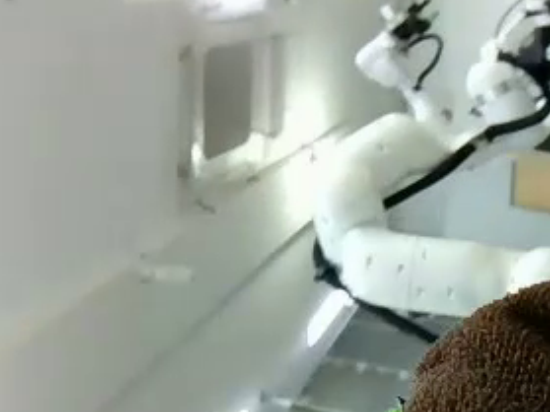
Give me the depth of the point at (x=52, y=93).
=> 2.27 m
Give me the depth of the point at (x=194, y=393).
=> 3.38 m
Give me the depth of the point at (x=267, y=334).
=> 4.08 m
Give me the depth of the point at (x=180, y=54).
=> 2.91 m
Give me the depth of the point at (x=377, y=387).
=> 4.45 m
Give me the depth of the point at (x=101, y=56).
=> 2.47 m
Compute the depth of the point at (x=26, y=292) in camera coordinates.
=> 2.26 m
